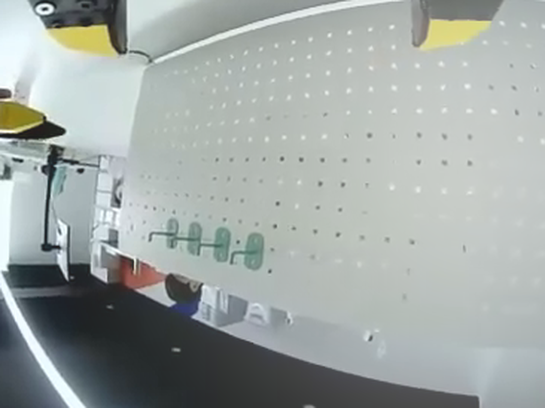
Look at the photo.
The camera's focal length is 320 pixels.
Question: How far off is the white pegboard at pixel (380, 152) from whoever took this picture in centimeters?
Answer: 29.9

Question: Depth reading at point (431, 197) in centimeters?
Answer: 26.9

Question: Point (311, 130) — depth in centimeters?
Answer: 34.3

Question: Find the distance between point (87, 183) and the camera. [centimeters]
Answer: 458.3

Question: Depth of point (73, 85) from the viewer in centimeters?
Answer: 66.1

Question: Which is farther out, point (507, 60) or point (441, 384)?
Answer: point (441, 384)

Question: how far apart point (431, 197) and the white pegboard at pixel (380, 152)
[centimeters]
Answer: 6.8

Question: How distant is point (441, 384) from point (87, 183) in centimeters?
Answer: 552.7

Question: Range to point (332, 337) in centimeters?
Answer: 277.9

